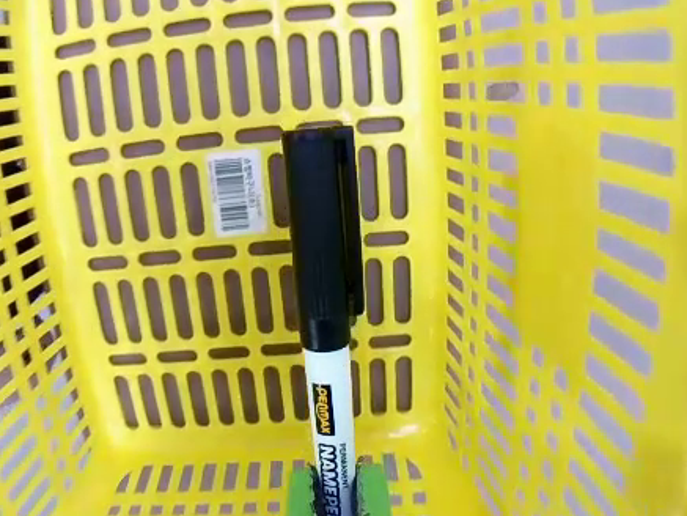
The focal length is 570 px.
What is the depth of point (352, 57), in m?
0.236
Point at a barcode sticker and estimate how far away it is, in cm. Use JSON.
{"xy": [236, 172], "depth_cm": 25.5}
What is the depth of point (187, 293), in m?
0.279
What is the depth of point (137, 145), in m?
0.253
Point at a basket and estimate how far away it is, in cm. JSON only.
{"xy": [55, 409], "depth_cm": 26.4}
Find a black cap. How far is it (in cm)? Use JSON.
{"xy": [321, 164], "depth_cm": 10.9}
